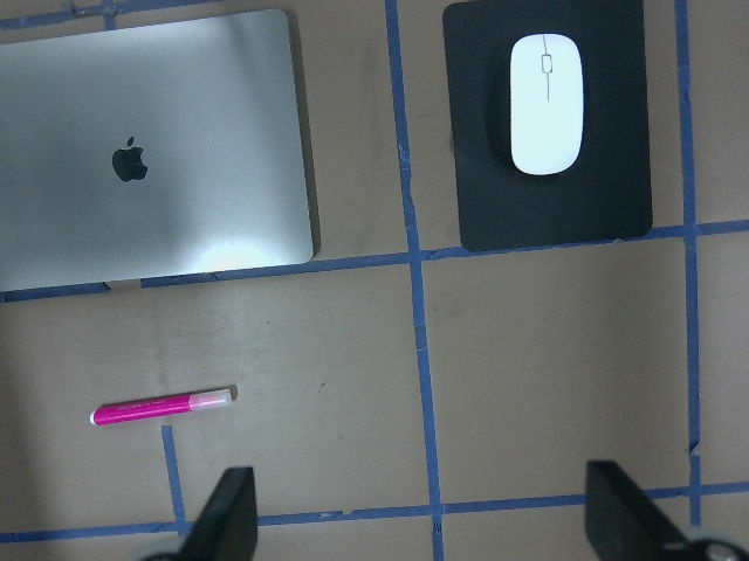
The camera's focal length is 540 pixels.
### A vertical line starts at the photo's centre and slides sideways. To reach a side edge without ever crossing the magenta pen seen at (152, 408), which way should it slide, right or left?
right

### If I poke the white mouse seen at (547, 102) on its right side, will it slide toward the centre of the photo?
yes

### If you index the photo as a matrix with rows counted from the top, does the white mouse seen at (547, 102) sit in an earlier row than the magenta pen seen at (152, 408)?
yes

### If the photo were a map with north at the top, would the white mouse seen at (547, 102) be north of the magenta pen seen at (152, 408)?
yes

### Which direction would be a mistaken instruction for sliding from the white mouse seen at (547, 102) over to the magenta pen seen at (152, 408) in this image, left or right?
right

